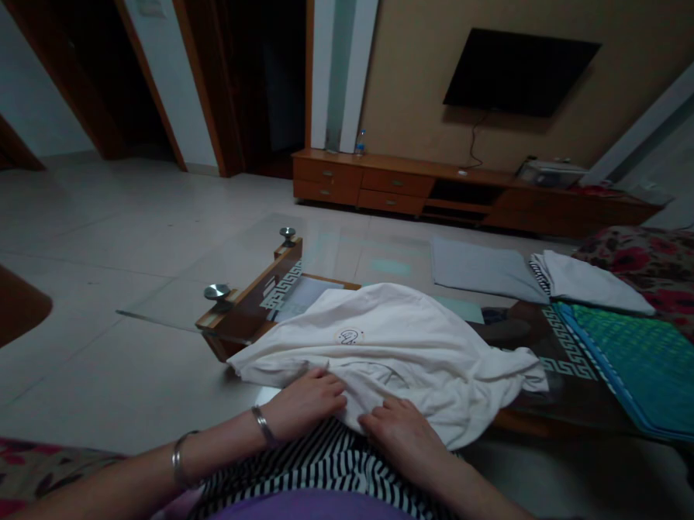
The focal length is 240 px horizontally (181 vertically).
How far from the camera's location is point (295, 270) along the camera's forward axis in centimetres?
64.9

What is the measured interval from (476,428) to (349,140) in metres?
2.254

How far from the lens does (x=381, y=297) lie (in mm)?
482

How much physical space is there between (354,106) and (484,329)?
6.704 ft

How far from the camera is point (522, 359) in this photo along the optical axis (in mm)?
411

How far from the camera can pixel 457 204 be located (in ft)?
6.143

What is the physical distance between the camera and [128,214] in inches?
68.70

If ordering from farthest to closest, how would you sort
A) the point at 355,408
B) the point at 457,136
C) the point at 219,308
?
the point at 457,136 > the point at 219,308 > the point at 355,408

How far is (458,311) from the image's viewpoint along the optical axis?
0.590 meters

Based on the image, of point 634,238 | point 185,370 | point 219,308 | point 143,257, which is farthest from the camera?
point 143,257

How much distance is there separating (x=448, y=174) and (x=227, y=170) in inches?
82.20

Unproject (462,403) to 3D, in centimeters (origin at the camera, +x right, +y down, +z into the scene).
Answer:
(17.9, 29.5, 35.8)

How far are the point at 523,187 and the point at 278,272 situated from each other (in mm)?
1964

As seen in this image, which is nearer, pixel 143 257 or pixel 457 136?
pixel 143 257

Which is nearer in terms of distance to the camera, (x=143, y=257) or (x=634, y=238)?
(x=634, y=238)

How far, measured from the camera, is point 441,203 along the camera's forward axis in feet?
6.175

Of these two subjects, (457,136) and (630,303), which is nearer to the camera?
(630,303)

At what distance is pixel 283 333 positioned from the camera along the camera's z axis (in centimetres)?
42.9

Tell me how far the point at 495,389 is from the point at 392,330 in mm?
202

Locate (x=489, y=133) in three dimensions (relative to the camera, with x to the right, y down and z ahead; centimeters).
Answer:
(103.1, -121.0, 177.8)

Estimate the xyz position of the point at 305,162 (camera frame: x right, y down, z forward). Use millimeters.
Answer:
(-293, -914, 1751)

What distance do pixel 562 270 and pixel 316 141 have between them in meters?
2.045

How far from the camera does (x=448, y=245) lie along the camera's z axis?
817mm
